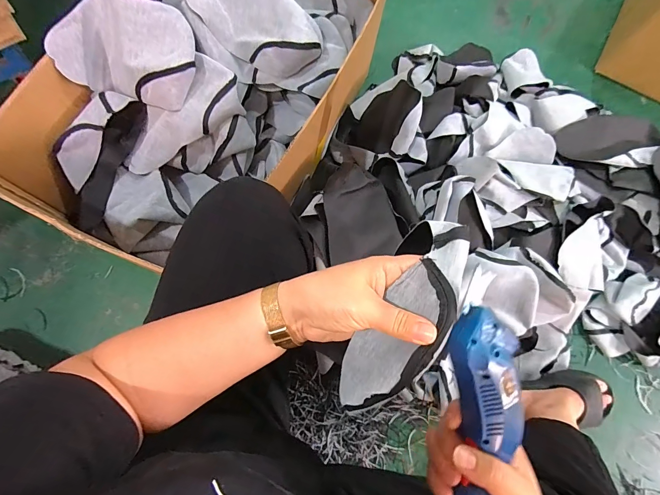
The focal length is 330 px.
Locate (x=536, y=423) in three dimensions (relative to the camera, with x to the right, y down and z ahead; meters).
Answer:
(0.343, 0.294, 0.556)

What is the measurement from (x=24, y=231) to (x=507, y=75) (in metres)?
1.31

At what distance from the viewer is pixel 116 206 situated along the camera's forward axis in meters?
0.65

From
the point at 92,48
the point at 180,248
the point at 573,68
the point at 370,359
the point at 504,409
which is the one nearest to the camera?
the point at 504,409

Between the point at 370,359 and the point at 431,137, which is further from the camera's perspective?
the point at 431,137

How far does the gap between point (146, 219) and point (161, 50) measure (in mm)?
303

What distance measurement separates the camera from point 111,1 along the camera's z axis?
0.59 meters

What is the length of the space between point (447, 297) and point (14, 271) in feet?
3.01

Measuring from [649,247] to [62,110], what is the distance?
4.295 ft

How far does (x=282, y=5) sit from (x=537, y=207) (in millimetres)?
683

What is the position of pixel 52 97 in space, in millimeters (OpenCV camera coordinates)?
(-479, -259, 578)

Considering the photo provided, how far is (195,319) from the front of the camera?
292 mm

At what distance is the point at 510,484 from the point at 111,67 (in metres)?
0.83

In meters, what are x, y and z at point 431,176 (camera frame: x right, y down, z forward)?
(0.220, -0.154, 0.725)

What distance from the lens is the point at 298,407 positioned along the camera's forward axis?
69.4 centimetres

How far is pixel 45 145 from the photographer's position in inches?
23.78

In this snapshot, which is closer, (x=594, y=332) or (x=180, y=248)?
(x=180, y=248)

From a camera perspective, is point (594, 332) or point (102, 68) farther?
point (594, 332)

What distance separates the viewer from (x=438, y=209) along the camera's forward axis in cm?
59.8

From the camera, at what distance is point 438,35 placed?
1079 millimetres

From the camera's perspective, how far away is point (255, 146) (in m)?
0.72

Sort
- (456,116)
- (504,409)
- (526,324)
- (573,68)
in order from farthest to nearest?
1. (573,68)
2. (456,116)
3. (526,324)
4. (504,409)

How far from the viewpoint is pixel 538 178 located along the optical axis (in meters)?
0.74
